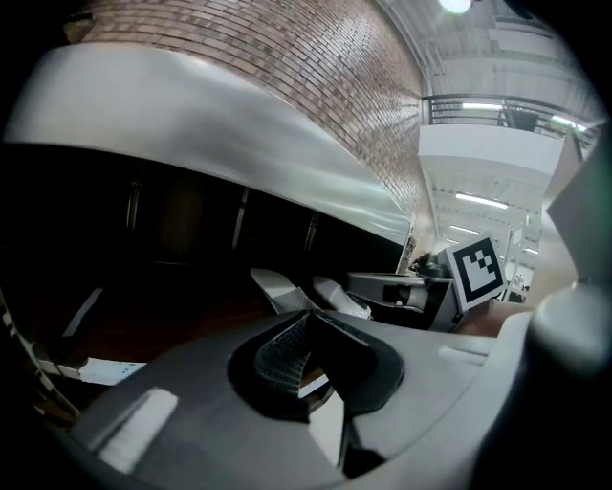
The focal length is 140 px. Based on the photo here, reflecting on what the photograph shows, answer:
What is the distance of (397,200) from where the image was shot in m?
1.548

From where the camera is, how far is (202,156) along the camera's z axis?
71 millimetres

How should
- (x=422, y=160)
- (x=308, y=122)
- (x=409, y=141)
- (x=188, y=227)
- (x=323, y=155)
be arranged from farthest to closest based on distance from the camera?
(x=422, y=160)
(x=409, y=141)
(x=188, y=227)
(x=323, y=155)
(x=308, y=122)

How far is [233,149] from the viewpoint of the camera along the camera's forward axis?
8.2cm

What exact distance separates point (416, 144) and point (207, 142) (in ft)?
9.031

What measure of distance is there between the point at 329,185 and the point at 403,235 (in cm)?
35.0

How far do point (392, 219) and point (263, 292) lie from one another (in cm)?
35.4

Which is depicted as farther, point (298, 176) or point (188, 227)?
point (188, 227)

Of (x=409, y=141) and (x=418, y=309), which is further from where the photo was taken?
(x=409, y=141)

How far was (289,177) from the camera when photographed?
0.113 m

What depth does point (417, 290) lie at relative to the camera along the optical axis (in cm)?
12.6

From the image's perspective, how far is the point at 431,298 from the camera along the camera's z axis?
0.116 metres

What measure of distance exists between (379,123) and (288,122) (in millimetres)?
1450

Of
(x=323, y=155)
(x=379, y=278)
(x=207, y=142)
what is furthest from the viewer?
(x=379, y=278)

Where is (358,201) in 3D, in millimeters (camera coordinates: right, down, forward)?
(68, -54, 182)

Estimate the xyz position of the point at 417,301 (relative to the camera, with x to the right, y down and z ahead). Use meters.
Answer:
(0.118, 0.064, 0.125)

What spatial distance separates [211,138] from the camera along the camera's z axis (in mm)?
71

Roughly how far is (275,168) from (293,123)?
0.141 ft

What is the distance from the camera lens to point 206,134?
68 mm

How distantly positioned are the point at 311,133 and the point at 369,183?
0.382 feet

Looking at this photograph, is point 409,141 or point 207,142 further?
point 409,141

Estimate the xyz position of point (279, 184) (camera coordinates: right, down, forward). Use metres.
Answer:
(-0.022, -0.047, 0.110)

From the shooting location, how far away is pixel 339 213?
16.6 cm
